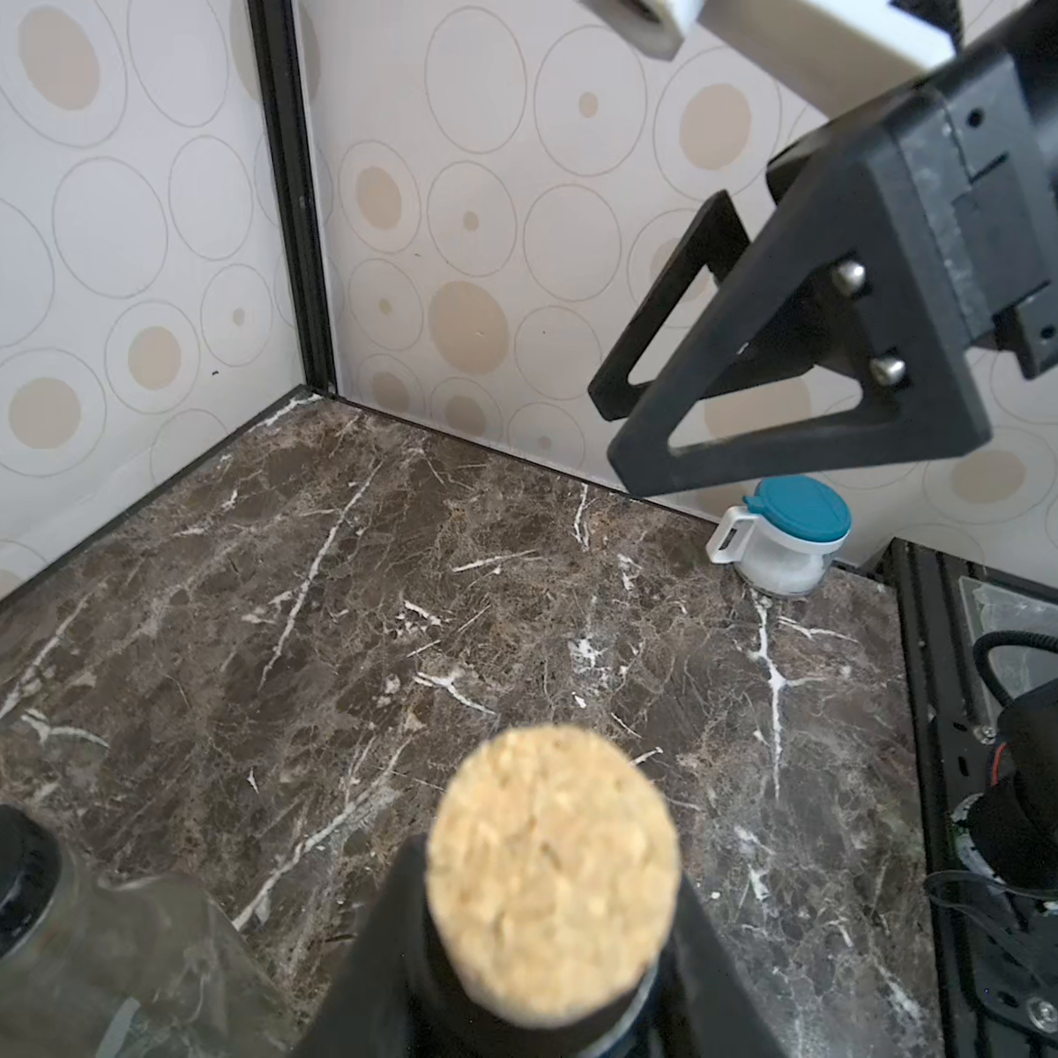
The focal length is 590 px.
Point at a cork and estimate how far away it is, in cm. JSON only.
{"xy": [555, 861], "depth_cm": 5.9}
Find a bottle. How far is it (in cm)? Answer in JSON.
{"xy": [85, 967], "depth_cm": 13.6}
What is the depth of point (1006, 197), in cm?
11.6
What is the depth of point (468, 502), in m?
0.618
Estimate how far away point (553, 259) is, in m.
0.614
